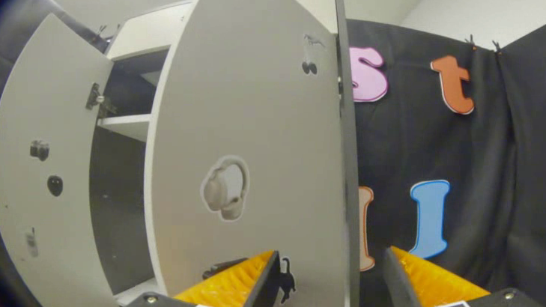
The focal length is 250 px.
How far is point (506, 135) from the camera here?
1.971 feet

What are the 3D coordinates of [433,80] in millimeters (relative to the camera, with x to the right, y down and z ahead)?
(562, -308, 683)

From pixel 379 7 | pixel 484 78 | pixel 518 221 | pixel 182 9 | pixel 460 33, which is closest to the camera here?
pixel 182 9

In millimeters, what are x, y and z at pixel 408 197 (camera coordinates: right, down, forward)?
(419, 161, 651)

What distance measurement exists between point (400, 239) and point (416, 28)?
1.830 metres

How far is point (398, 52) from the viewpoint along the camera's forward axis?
27.89 inches

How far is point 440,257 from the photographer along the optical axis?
2.011 feet

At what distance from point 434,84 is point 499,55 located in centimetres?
51.6

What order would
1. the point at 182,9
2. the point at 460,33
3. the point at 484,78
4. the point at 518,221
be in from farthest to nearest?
1. the point at 460,33
2. the point at 484,78
3. the point at 518,221
4. the point at 182,9

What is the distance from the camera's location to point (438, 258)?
0.614 m

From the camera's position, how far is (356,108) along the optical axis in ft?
2.277

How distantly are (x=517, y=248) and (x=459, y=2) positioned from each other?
1.621 metres

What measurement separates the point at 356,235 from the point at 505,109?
932 millimetres

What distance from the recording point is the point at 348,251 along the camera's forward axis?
30.5cm

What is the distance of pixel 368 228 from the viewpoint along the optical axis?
0.656m

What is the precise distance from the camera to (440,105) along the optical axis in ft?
2.196

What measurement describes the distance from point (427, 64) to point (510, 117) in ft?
1.504

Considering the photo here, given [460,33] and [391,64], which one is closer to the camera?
[391,64]

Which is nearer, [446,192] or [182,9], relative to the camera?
[182,9]

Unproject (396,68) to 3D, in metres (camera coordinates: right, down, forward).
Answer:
(0.413, -0.342, 0.700)

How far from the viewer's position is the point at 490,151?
616mm

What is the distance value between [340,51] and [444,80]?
617 mm

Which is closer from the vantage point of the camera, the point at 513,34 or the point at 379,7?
the point at 513,34
